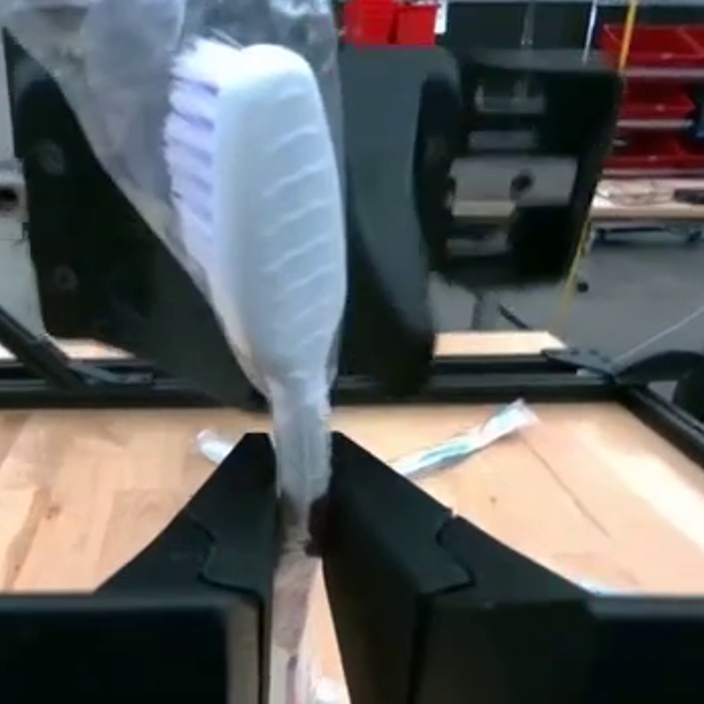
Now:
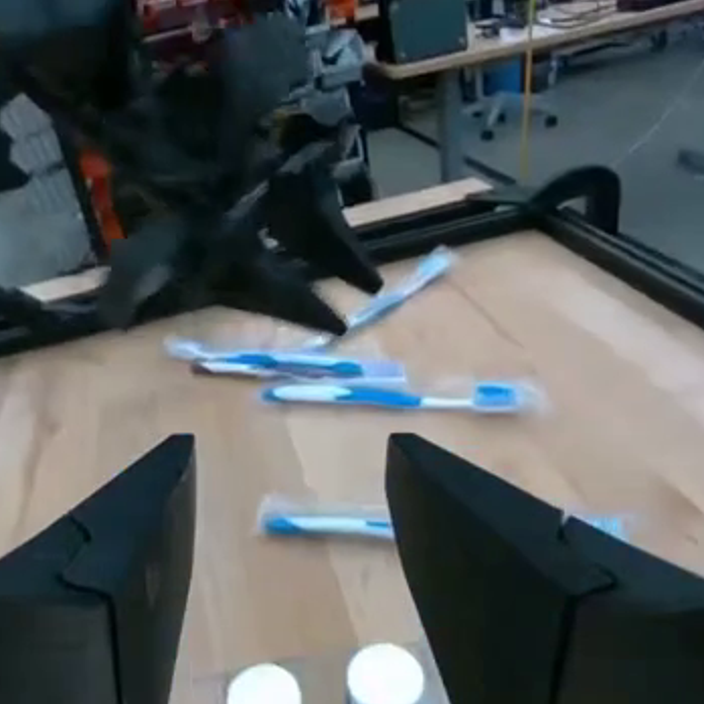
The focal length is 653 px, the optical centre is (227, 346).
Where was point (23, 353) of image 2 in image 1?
[37, 410]
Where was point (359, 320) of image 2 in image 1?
[422, 464]
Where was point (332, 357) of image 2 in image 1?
hidden
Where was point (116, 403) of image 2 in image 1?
[131, 496]
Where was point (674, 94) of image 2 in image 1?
out of view
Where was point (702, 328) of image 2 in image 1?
out of view
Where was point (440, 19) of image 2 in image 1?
hidden
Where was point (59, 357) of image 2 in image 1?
[75, 424]
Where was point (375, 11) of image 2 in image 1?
hidden
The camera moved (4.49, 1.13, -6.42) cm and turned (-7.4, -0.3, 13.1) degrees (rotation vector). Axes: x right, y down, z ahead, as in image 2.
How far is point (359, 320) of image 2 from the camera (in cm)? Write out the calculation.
Match in image 1: (422, 464)
Lens distortion: small
With the camera's turn undone = (422, 464) rotated by (7.4, 0.3, -13.1) degrees = (436, 332)
Parallax in x = 436 - 359 = 77 px
Pixels from centre = 436 - 227 = 209 px
Depth = (focal length * move right - pixels from centre * move ahead) / parallax = (653 * 4.49 - 209 * (-6.42)) / 77 = (2931.97 - (-1341.78)) / 77 = 4273.75 / 77 = 55.5 cm
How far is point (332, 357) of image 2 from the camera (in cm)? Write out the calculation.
Match in image 1: hidden, so can't triangulate
Depth ≈ 52.0 cm
